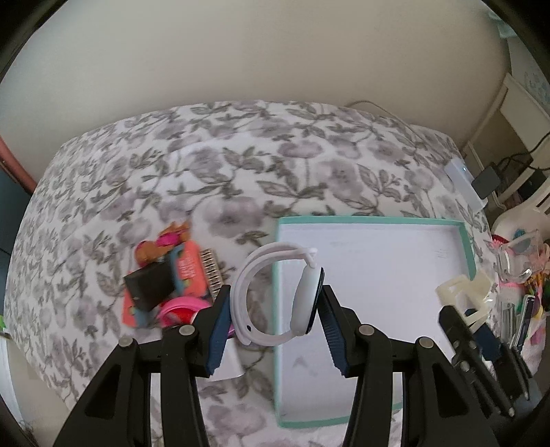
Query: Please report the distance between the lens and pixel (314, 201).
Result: 0.281 metres
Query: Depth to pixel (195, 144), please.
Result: 0.329 metres
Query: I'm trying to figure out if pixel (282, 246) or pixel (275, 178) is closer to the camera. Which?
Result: pixel (282, 246)
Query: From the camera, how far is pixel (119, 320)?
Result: 0.219 metres
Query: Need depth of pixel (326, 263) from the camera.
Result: 0.246 metres
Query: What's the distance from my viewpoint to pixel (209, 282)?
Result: 0.224 metres
